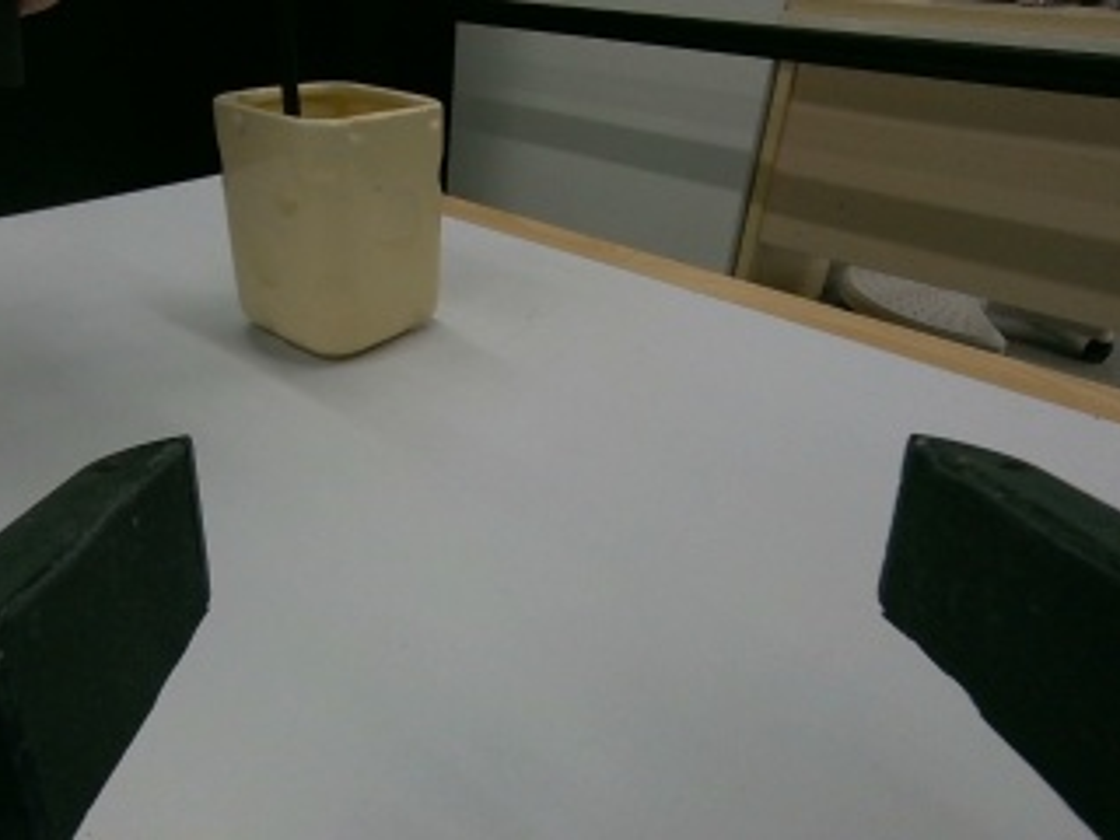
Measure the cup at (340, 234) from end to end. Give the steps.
True size ≈ 13.4 cm
Edge pixels: (324, 86), (354, 350)
Size in the image = √((354 − 324)² + (350 − 86)²) = 266 px
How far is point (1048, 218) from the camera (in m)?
1.187
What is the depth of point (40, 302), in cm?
40.2
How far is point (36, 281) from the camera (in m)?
0.426
